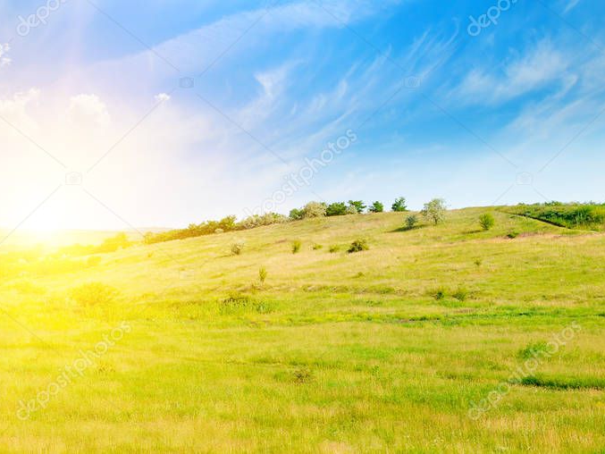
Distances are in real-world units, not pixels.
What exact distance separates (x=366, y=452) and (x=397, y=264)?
142 feet

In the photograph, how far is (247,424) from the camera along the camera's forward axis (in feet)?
35.2

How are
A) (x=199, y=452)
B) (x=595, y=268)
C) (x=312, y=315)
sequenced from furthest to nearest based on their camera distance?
(x=595, y=268) → (x=312, y=315) → (x=199, y=452)

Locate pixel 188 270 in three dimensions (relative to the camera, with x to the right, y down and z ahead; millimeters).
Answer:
(-16753, 6350, 62379)

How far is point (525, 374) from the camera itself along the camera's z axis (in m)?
16.3

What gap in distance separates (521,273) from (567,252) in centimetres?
928

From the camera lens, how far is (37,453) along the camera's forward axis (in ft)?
26.7

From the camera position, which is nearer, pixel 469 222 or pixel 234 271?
pixel 234 271

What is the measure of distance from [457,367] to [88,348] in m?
16.2

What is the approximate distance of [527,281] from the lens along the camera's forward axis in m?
38.6

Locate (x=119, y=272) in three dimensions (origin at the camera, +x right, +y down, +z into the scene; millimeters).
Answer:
(-29787, 7373, 68238)

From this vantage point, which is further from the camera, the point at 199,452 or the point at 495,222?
the point at 495,222

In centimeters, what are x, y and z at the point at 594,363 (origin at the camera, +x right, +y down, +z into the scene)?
(1067, 505, 1762)

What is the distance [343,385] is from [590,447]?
23.3 feet

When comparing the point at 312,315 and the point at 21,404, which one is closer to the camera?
the point at 21,404

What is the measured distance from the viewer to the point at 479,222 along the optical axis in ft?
249

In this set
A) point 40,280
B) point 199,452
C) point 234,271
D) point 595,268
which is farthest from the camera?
point 40,280

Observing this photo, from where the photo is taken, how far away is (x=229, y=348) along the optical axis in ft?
69.9

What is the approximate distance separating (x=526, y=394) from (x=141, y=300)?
116 feet

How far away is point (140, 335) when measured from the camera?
2513 cm

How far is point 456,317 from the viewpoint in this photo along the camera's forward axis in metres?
28.7

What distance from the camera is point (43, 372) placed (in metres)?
15.3

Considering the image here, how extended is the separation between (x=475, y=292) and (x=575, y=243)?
77.0ft
